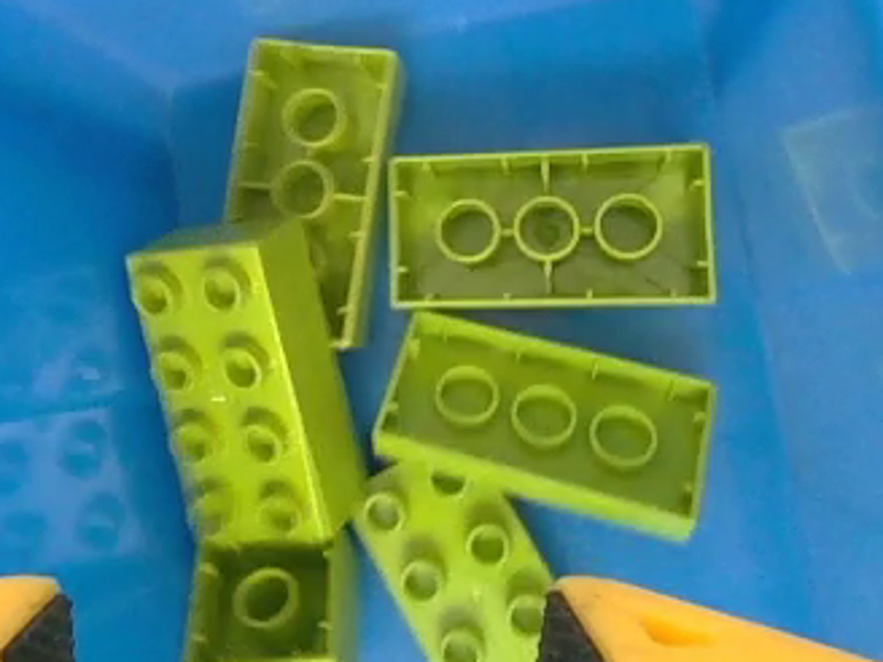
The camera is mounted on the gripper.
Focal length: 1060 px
### Is the olive-green lego seen at (246,367) closer to the image's left edge than to its right edge?
yes

### From the camera's angle, does the olive-green lego seen at (246,367) head right if it's pushed away from the green lego seen at (526,227)?
no

### Suppose you tipped the photo onto its side so its top edge faced right. Which of the green brick seen at (563,426) or the green lego seen at (526,227) would sit nearer the right edge?
the green lego

